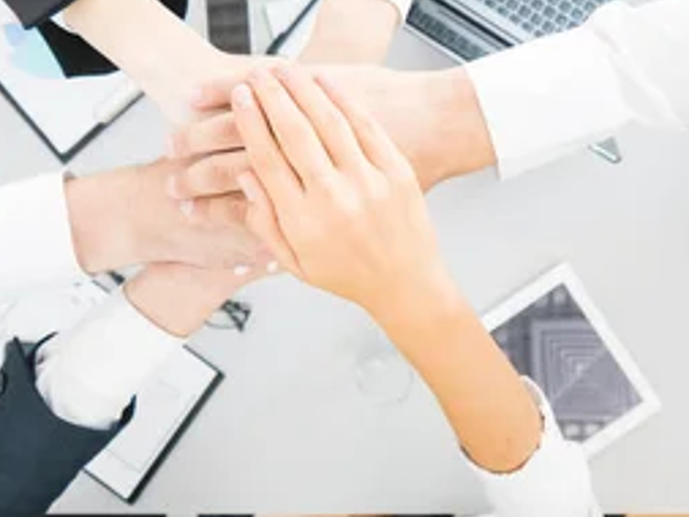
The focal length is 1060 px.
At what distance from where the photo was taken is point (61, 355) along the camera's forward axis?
1.27 m

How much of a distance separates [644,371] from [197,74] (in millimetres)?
752

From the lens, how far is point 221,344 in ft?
4.91

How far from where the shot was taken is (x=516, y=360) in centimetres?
150

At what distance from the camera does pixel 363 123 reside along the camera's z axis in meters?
1.14

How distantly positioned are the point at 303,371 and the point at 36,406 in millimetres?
407

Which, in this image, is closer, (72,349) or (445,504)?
(72,349)

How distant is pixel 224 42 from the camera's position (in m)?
1.48

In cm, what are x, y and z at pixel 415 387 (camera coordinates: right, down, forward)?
(10, 18, 150)

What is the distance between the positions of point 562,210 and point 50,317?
74cm

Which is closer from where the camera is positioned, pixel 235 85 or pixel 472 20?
pixel 235 85

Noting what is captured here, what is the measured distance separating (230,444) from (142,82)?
1.77ft

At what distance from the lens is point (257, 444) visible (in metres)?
1.52

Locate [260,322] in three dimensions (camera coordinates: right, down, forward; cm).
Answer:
(-12, 9, 150)

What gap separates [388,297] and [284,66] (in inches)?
11.2

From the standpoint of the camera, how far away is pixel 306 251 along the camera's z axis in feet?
3.72

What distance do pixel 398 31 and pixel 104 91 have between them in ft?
1.39

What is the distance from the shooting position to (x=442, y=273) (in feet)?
3.81

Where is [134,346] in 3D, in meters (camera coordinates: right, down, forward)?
(-0.25, 0.10, 1.26)

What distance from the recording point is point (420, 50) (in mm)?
1492
